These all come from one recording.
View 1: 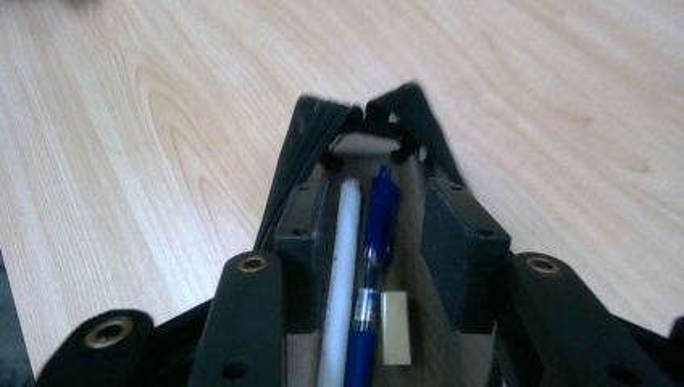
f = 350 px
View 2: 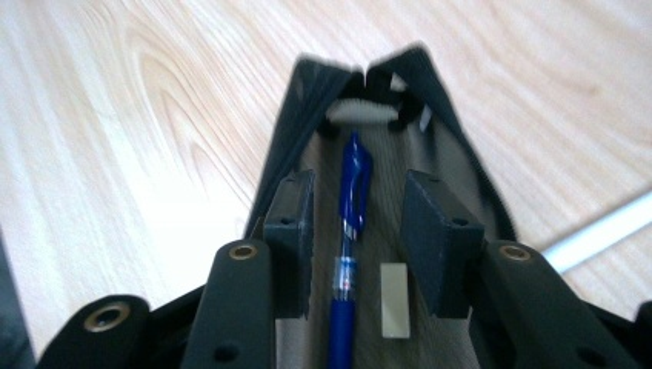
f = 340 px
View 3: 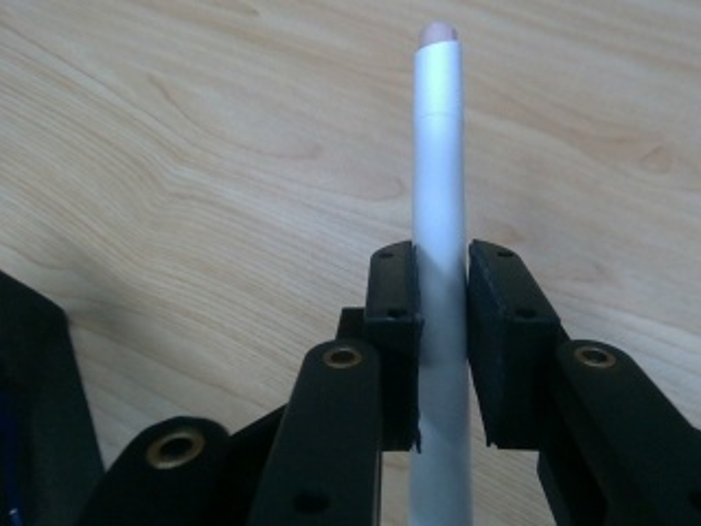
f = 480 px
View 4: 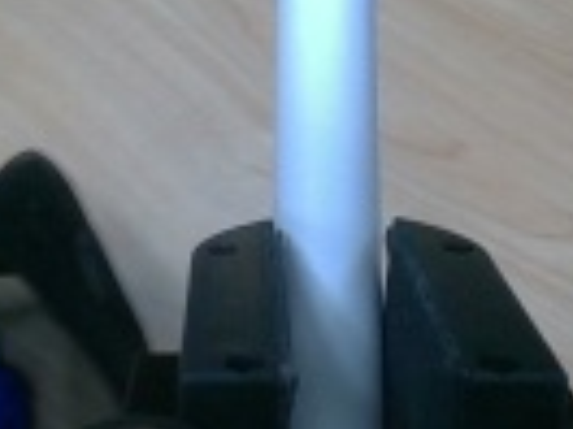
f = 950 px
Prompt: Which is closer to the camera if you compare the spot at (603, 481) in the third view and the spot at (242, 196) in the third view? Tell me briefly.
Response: The spot at (603, 481) in the third view is nearer the lens.

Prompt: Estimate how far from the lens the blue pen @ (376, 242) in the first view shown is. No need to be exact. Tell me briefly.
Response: Roughly 7 in.

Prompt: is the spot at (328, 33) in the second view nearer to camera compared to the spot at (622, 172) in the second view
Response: no

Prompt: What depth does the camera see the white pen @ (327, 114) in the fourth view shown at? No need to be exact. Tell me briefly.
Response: Depth: 4 in.

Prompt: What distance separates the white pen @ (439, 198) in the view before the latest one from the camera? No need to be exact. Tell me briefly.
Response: That's 4 in.

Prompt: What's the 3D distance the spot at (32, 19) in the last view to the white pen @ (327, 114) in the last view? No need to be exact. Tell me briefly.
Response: About 9 in, straight-line.

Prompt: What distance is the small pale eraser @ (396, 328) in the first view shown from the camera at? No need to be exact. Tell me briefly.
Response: Around 7 in.

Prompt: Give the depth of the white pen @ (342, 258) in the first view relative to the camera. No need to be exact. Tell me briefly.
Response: About 7 in.

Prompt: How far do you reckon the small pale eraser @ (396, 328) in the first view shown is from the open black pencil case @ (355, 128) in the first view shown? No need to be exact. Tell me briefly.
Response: 4 in

